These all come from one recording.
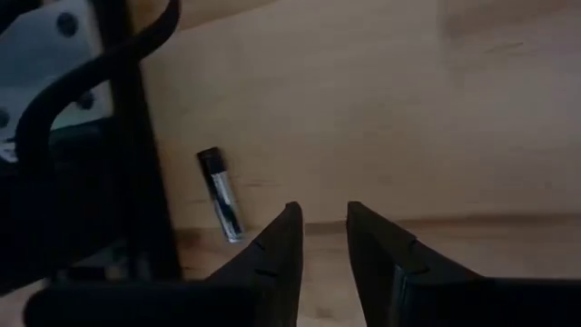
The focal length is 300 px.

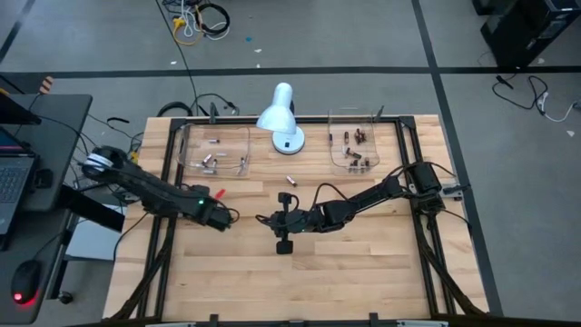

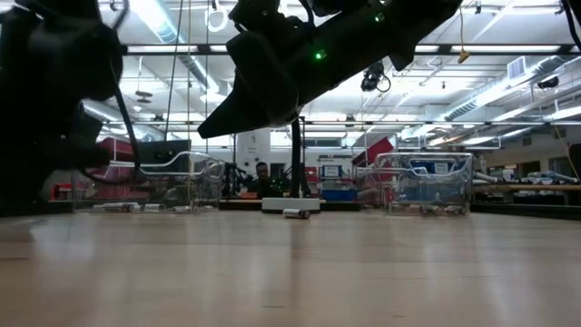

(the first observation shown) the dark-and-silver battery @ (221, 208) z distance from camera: 14.1 centimetres
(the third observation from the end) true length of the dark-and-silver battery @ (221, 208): 4.7 centimetres
